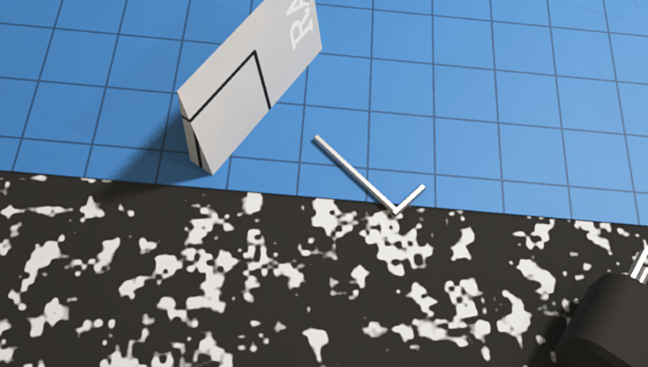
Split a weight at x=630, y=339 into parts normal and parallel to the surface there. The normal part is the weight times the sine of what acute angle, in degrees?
90
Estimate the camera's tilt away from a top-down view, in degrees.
27
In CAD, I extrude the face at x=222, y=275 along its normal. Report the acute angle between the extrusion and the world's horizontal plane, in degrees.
90
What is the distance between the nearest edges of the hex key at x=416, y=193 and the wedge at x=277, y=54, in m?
0.024
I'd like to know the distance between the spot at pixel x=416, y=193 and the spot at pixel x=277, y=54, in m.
0.082
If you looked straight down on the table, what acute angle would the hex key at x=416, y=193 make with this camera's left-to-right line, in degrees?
46
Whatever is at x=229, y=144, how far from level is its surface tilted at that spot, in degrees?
77
